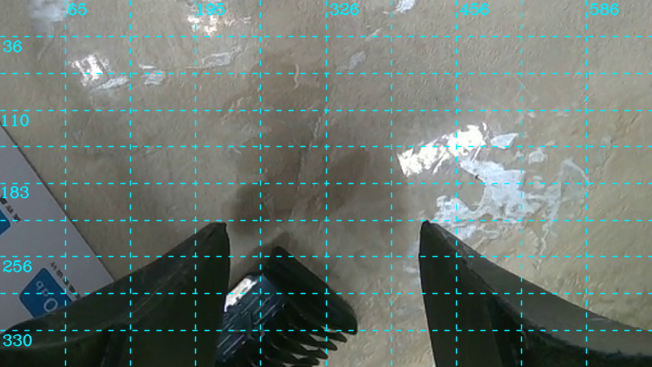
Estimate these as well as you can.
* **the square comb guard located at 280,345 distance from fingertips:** 4.3cm
